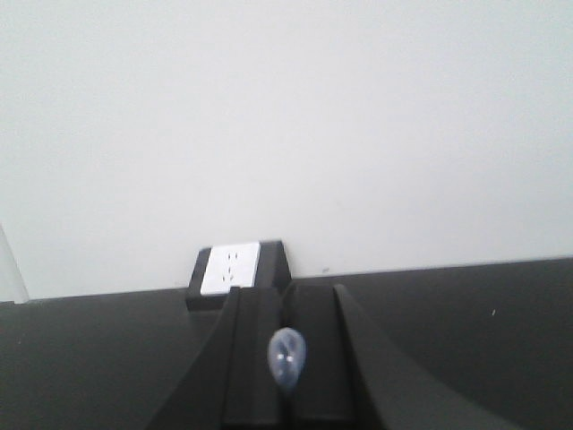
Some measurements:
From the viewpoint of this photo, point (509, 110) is 0.558 metres away.
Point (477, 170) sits 0.592 metres from the camera.
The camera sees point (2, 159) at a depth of 0.825 metres.
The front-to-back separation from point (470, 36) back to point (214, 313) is 0.121 metres.
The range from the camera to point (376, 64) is 0.589 metres.
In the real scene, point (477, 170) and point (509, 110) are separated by 0.084 metres, point to point.
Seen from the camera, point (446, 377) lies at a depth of 0.420 metres.
